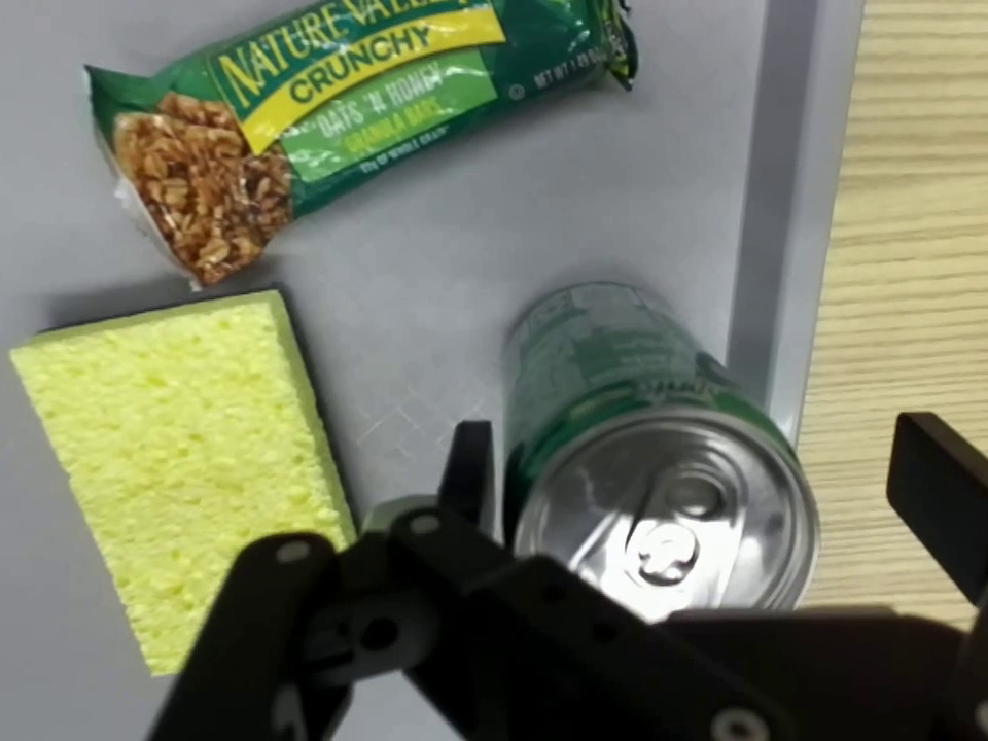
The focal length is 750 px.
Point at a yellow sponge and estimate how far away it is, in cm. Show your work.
Location: (186, 454)
Edges: (82, 514), (316, 410)
Span in pixels = sqrt((316 - 82)**2 + (514 - 410)**2) = 256 px
Real span ~ 7.3 cm
Distance = focal length * real span / span in pixels = 750 * 7.3 / 256 = 21.4 cm
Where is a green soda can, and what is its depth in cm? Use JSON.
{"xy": [660, 463], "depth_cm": 12.8}
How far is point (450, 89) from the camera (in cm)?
17.8
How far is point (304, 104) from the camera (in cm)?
17.7
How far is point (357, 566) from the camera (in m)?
0.109
